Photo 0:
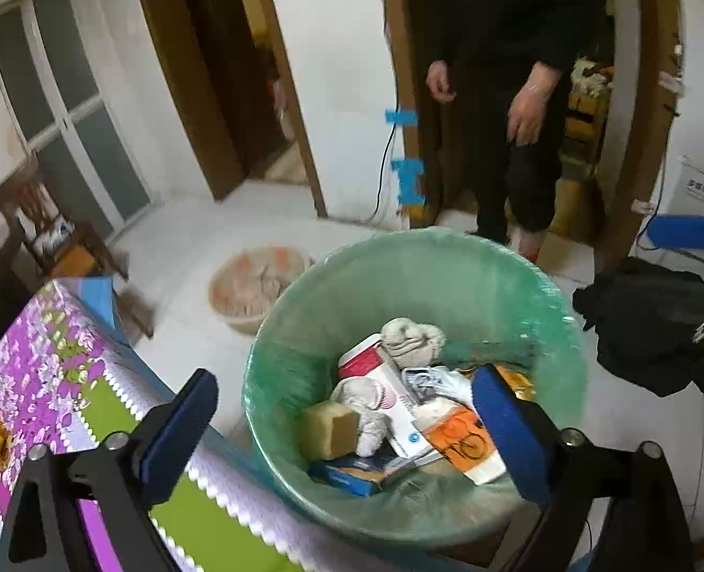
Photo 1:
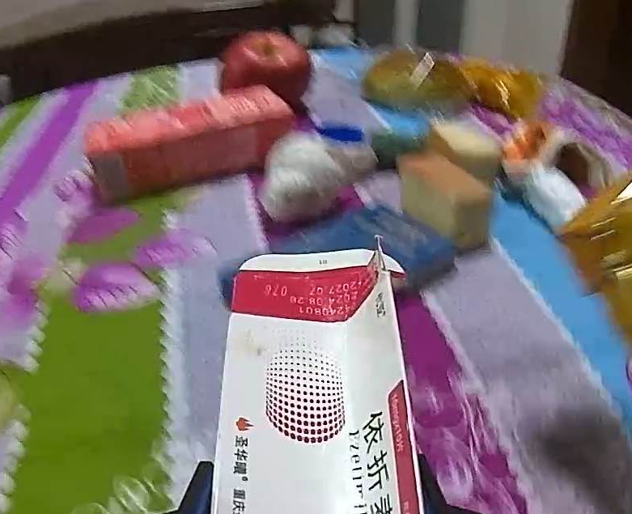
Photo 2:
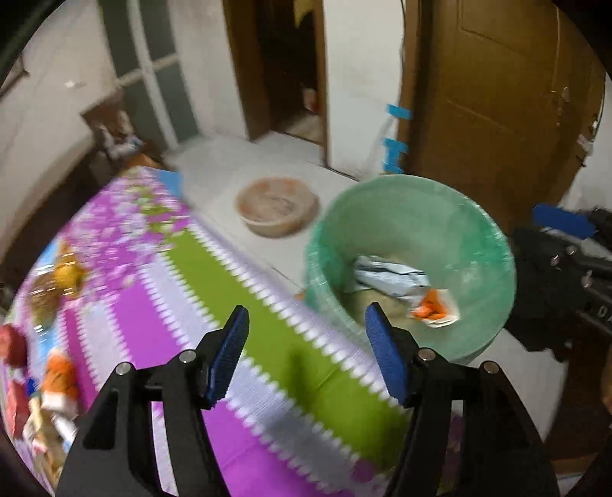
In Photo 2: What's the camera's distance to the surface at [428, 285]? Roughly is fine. 325 mm
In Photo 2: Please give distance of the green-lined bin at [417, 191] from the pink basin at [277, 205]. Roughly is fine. 1079 mm
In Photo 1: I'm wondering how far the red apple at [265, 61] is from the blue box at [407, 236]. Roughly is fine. 223 mm
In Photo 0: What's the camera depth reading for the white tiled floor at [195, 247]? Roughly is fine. 1671 mm
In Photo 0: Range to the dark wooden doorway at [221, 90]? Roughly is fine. 1735 mm
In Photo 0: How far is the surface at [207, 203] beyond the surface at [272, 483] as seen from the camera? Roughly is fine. 1840 mm
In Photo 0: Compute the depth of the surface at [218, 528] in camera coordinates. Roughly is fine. 135 mm
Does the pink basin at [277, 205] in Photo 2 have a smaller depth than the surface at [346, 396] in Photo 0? No
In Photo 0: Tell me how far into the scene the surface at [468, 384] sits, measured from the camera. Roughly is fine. 262 mm
